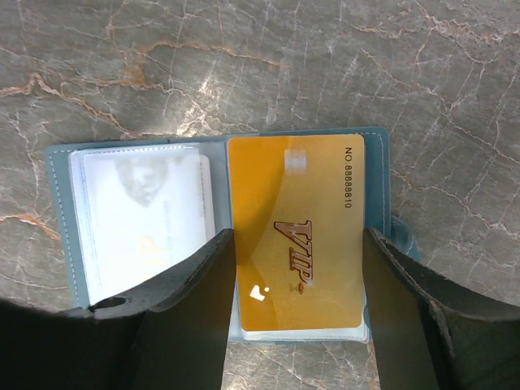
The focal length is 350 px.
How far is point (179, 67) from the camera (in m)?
0.160
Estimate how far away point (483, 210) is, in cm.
17.1
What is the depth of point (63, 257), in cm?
17.4
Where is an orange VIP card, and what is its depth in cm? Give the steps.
Position in the image: (296, 174)
Edges: (295, 136), (301, 329)
Span in pixels = sqrt((301 - 295)^2 + (329 - 136)^2) = 193 px
True span ≈ 8.3 cm
Depth = focal length * true span / span in pixels = 350 * 8.3 / 193 = 15.1 cm
